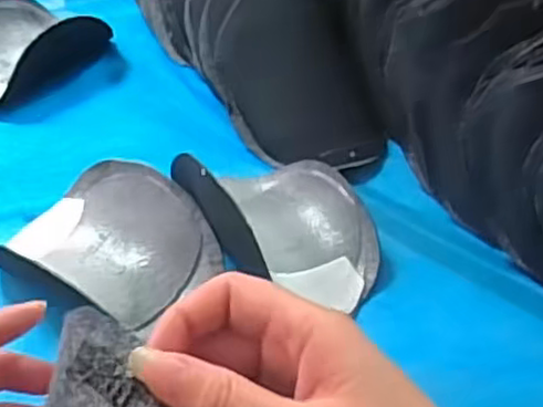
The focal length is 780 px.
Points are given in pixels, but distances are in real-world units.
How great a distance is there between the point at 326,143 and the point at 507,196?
0.499ft

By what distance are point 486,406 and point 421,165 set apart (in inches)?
6.37

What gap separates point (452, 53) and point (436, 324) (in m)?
0.150

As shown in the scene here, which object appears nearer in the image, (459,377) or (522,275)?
(459,377)

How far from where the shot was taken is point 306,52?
0.543m

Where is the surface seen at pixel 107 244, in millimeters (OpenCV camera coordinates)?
(-95, 24, 448)

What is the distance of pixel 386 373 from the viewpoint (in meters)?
0.259

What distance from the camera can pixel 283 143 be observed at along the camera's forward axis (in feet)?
1.769

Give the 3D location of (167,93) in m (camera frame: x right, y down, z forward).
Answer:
(-0.079, -0.084, 0.588)

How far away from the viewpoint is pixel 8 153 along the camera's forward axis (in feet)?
1.750

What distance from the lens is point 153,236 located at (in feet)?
1.459

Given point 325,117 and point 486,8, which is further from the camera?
point 325,117

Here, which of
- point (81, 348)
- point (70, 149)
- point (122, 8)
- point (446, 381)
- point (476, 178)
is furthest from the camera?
point (122, 8)

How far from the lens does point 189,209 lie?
43.2 centimetres

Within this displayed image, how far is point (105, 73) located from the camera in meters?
0.602

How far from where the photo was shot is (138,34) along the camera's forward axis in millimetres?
663

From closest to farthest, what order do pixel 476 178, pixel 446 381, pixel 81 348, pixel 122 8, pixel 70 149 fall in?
1. pixel 81 348
2. pixel 446 381
3. pixel 476 178
4. pixel 70 149
5. pixel 122 8

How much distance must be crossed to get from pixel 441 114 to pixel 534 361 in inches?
5.81

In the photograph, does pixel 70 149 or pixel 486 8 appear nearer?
pixel 486 8

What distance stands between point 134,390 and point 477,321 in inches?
9.11

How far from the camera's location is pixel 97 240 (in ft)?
1.475

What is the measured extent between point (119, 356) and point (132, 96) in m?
0.356

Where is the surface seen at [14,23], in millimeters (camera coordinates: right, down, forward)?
(-206, -144, 618)
